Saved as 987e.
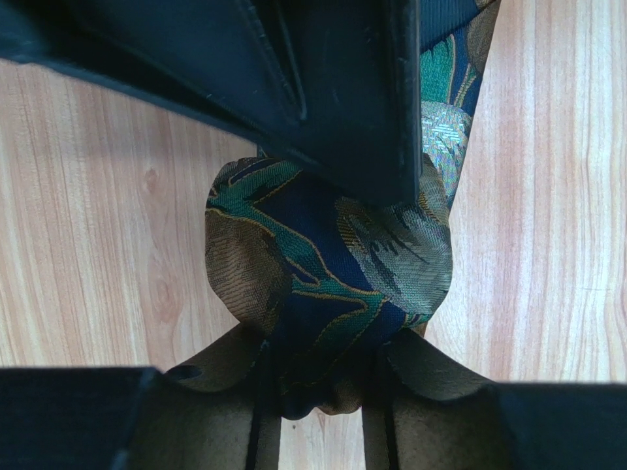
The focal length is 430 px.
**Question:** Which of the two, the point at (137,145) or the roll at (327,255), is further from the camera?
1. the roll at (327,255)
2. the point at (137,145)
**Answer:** 2

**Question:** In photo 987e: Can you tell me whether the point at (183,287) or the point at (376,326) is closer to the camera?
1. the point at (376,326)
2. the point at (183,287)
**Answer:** 1

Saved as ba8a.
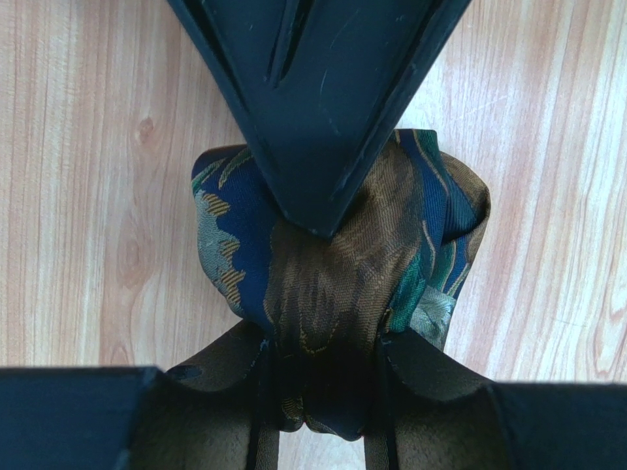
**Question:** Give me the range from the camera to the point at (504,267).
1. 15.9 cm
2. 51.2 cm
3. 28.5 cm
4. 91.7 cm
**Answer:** 1

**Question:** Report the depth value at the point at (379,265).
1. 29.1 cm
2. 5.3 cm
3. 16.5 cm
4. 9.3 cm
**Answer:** 4

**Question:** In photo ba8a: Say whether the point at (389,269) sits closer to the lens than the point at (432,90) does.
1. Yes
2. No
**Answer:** 1

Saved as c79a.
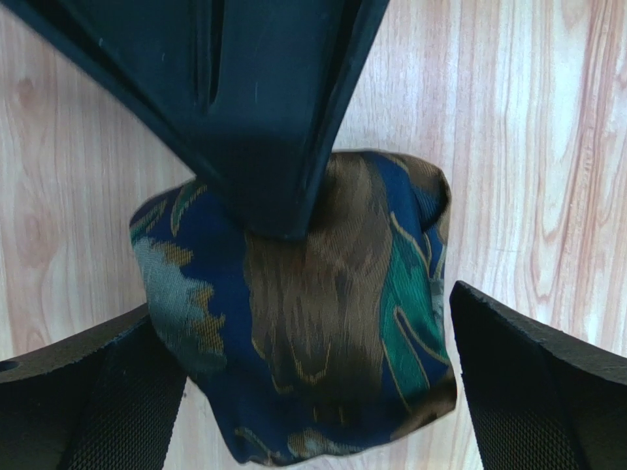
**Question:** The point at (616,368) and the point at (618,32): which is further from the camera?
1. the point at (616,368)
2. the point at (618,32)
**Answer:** 2

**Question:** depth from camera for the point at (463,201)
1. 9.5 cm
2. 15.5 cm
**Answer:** 2

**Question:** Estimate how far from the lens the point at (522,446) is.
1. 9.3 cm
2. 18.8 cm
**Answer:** 1

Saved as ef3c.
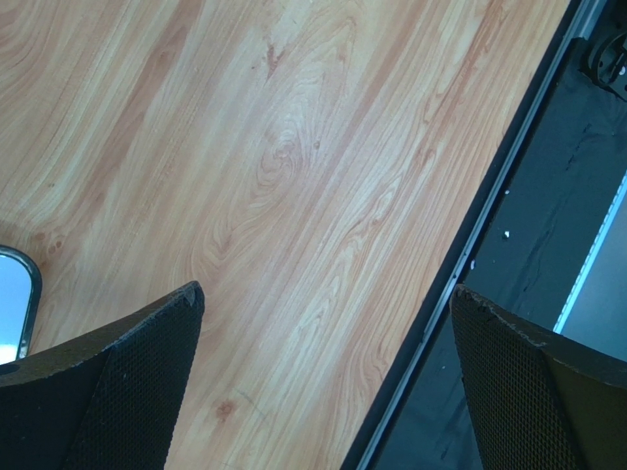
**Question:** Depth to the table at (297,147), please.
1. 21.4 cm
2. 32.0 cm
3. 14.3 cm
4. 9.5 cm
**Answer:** 2

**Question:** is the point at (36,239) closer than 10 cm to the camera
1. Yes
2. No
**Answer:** 2

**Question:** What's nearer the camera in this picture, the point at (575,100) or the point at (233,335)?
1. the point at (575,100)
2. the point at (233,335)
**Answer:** 2

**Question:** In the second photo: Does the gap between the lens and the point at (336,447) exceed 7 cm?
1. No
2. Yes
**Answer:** 2

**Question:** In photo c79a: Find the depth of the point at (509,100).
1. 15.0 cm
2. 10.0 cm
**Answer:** 1

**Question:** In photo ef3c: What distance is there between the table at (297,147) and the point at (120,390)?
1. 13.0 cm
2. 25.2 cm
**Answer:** 2

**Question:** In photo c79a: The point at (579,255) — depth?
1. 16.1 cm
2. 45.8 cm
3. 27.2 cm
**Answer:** 1

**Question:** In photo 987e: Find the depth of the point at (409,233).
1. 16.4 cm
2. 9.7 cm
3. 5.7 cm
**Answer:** 2

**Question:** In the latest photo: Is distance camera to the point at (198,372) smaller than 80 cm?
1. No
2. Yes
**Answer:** 2

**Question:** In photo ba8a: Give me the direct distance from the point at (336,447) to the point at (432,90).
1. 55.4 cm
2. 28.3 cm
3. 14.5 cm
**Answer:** 3

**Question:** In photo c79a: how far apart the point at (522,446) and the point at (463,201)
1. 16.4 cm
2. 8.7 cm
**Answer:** 2

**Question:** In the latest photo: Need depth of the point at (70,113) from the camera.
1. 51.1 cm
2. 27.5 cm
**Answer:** 2

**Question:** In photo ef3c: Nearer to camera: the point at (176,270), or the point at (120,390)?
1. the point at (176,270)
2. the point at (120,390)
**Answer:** 2

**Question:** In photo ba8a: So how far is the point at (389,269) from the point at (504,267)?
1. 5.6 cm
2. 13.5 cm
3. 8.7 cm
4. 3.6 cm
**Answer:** 3

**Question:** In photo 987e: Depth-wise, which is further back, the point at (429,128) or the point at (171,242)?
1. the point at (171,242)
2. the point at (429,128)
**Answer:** 1

